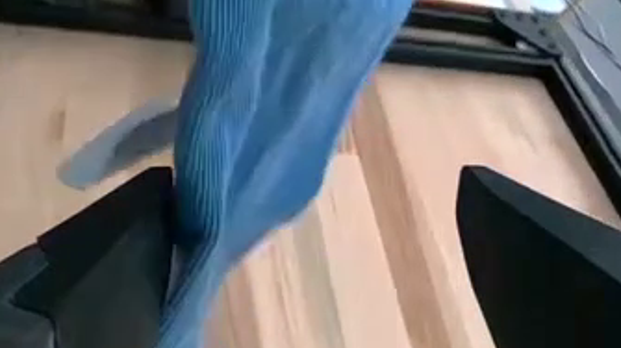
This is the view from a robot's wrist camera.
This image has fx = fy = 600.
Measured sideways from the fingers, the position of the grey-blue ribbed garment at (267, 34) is 0.9 centimetres to the left.
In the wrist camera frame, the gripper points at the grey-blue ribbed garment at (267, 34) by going up.
